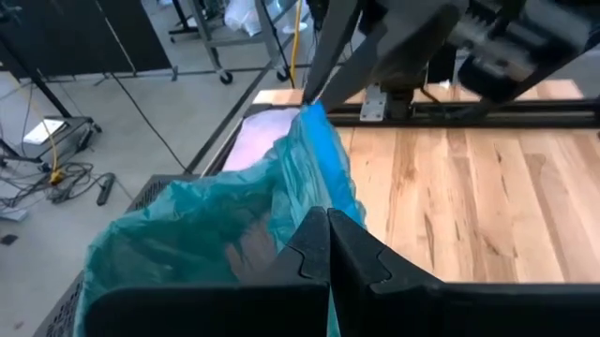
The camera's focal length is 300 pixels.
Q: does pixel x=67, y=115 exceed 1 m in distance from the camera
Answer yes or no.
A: Yes
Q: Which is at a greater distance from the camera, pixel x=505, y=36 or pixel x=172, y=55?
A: Pixel x=172, y=55
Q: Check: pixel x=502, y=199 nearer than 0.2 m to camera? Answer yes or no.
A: No
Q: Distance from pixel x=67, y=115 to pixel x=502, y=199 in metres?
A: 3.33 m
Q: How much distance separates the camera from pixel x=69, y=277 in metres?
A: 1.55 m
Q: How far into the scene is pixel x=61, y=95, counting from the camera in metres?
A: 3.33 m
